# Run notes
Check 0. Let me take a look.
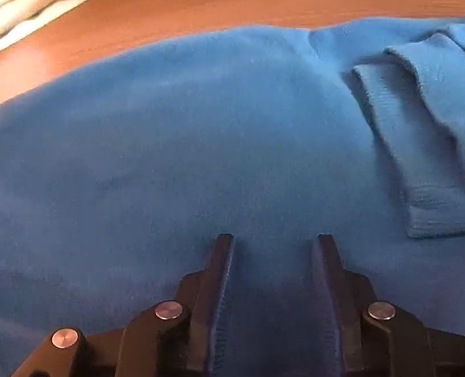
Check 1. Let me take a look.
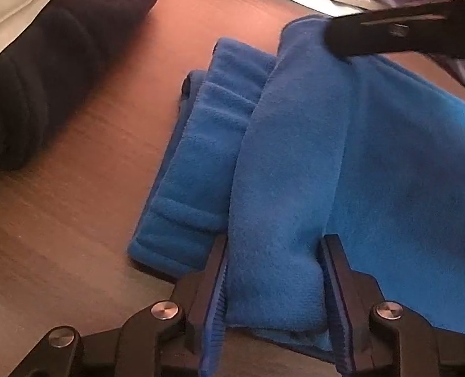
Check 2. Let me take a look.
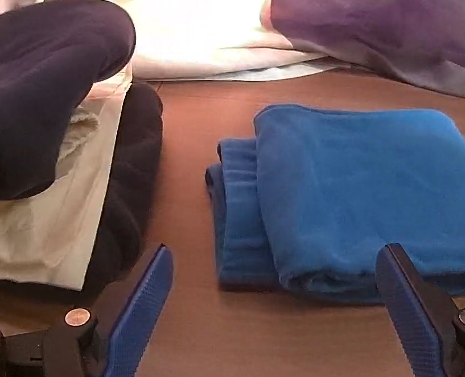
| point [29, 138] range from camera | 13.4 cm. |
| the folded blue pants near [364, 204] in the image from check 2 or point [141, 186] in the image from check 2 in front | The folded blue pants near [364, 204] in the image from check 2. |
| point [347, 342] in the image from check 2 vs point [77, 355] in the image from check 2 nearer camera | Point [77, 355] in the image from check 2. |
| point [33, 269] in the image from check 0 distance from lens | 12.1 cm. |
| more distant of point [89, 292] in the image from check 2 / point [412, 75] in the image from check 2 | Point [412, 75] in the image from check 2. |
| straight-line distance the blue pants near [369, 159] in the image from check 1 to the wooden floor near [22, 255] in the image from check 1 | 15.9 cm. |
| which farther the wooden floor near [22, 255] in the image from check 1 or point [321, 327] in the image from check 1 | The wooden floor near [22, 255] in the image from check 1. |
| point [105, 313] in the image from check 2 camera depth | 8.2 cm. |
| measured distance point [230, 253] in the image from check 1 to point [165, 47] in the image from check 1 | 17.1 cm. |
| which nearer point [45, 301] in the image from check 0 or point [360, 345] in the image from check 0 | Point [360, 345] in the image from check 0. |
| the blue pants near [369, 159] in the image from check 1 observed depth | 13.9 cm. |
